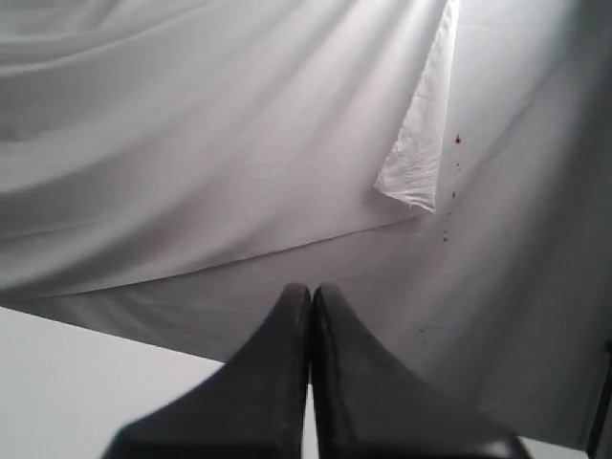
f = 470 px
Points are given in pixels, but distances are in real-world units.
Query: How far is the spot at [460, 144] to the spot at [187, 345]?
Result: Approx. 36.3 inches
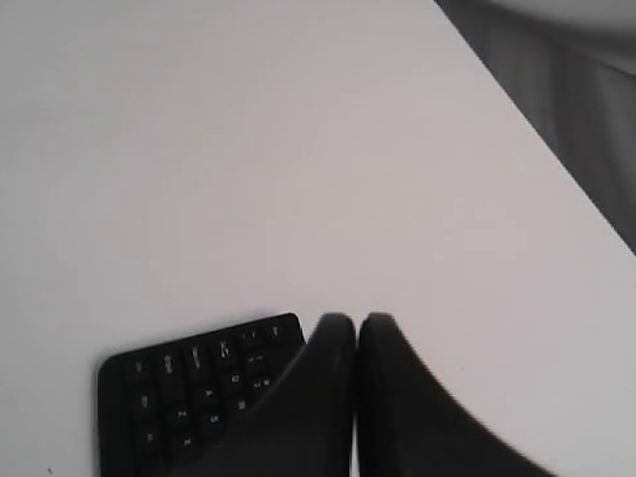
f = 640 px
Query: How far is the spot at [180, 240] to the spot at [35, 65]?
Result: Approx. 10.2 inches
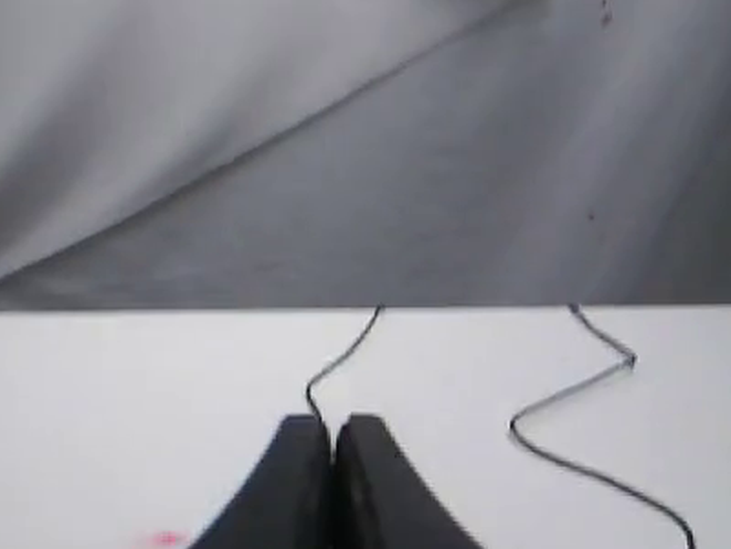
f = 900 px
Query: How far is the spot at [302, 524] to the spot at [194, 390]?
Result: Approx. 22.0 inches
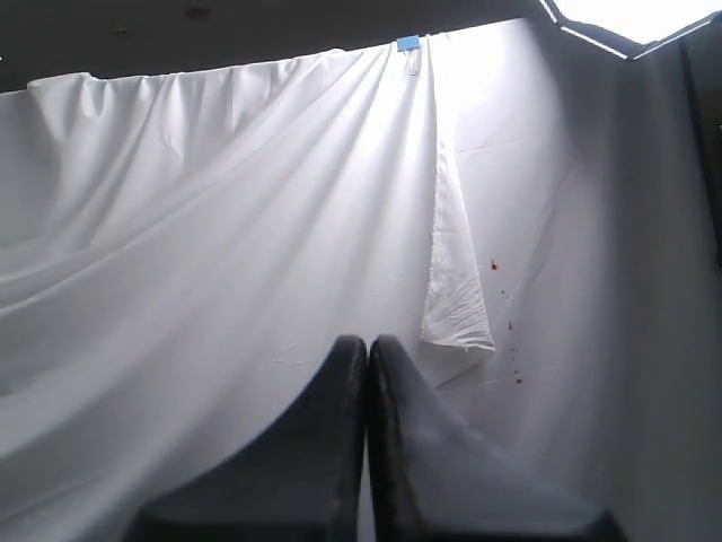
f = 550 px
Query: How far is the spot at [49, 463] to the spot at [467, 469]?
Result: Approx. 57.8 inches
